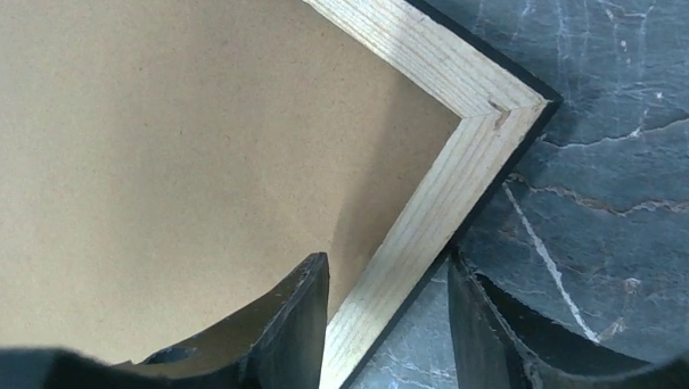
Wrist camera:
| point [416, 226] camera distance | 5.3 inches. |
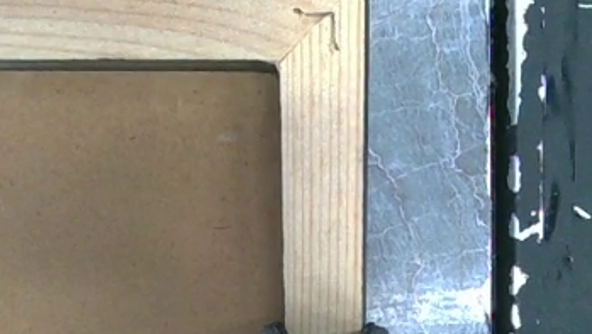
| point [43, 231] camera distance | 5.9 inches. |
